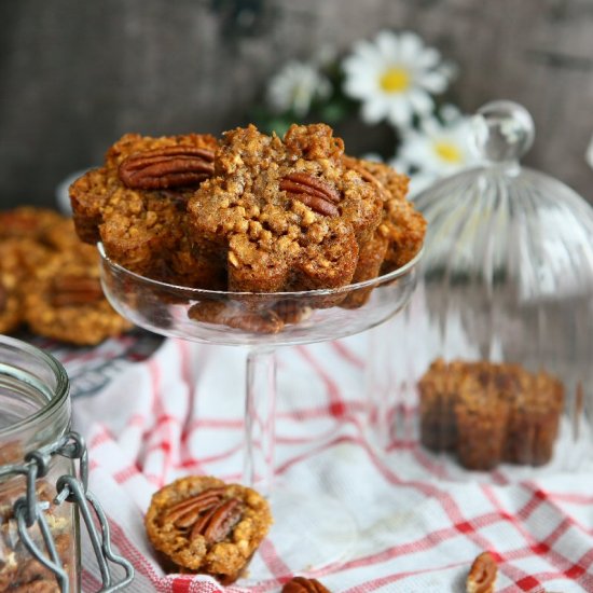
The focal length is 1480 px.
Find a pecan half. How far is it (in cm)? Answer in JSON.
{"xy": [167, 167], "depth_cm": 54.1}
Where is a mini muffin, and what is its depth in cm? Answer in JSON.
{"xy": [285, 210], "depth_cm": 51.8}
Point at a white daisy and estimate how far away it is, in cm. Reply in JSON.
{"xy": [395, 77], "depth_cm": 87.1}
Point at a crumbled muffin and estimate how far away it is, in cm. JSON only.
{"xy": [207, 526], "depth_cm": 54.6}
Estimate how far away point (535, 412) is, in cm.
66.6
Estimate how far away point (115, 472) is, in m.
0.605
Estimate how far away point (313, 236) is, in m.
0.511
